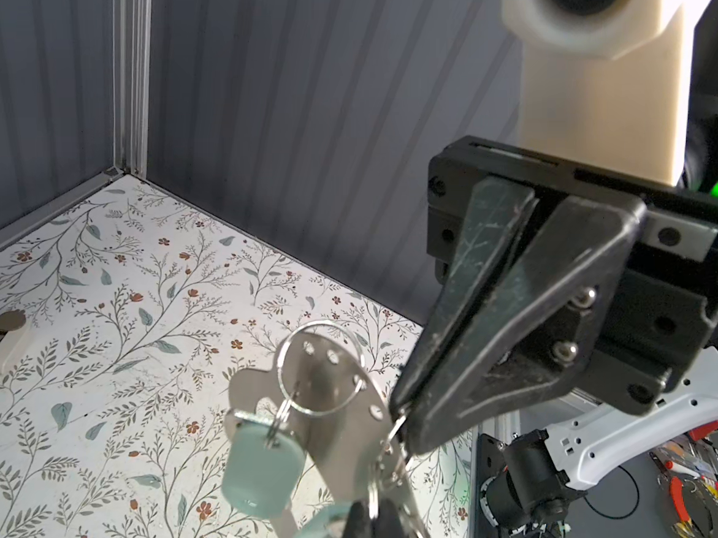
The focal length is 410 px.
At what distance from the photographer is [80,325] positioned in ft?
1.74

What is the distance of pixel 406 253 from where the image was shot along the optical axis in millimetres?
746

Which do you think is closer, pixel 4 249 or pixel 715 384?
pixel 715 384

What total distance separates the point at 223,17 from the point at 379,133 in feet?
0.90

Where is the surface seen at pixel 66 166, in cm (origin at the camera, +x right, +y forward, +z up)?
(-46.0, 67.2, 14.9)

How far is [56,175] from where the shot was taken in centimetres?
66.0

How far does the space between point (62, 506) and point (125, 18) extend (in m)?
0.62

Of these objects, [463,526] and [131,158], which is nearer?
[463,526]

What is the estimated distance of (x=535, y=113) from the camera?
0.14 metres

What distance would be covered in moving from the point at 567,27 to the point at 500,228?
4.9cm

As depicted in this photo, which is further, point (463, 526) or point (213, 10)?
point (213, 10)

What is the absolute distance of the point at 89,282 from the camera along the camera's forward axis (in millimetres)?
575

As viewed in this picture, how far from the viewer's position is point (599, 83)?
116 mm

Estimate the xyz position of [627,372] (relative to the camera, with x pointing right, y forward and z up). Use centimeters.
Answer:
(9.0, 13.4, -3.3)

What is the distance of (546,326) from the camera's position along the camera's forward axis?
0.428 feet

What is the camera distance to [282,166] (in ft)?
2.38

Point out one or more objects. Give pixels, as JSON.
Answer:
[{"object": "keyring", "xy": [335, 431]}, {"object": "mint tag", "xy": [259, 475]}]

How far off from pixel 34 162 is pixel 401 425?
0.72 m
